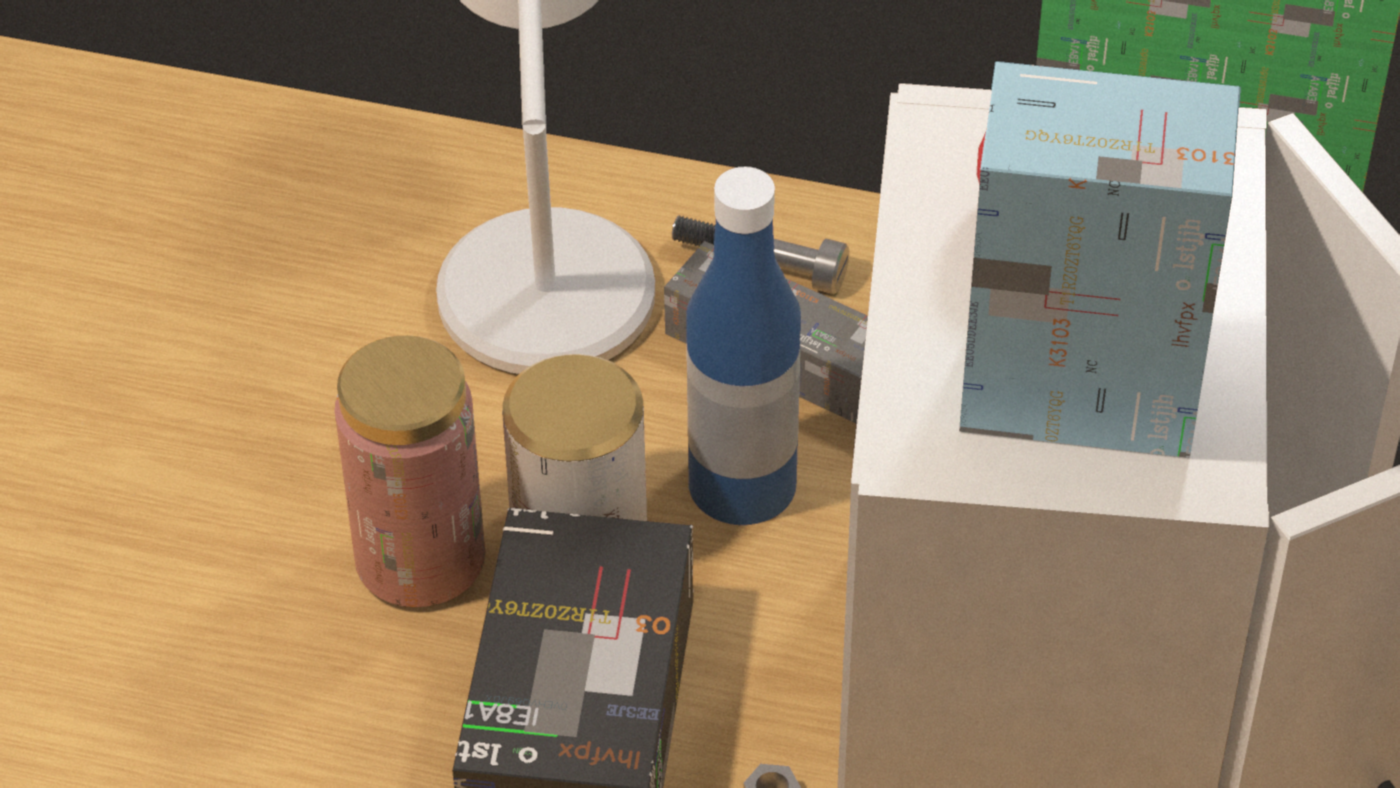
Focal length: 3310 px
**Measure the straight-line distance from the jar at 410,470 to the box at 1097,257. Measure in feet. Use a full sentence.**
The distance separating the jar at 410,470 and the box at 1097,257 is roughly 1.6 feet.

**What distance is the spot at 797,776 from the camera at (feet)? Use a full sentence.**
In camera coordinates, the spot at 797,776 has a depth of 5.6 feet.

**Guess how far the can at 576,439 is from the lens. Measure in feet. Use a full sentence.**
The estimated depth of the can at 576,439 from the camera is 5.6 feet.

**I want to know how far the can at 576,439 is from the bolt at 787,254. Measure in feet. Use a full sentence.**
distance from the can at 576,439 to the bolt at 787,254 is roughly 0.9 feet

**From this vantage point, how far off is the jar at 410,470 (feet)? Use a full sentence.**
The camera's distance to the jar at 410,470 comes out to 5.5 feet.

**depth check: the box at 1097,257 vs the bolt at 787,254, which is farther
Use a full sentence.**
Of the two, the box at 1097,257 and the bolt at 787,254, the farther is the bolt.

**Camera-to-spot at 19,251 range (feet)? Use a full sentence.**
The depth at the spot at 19,251 is 6.4 feet.

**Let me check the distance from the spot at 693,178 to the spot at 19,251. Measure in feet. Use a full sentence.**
The spot at 693,178 and the spot at 19,251 sit about 1.3 feet from each other.

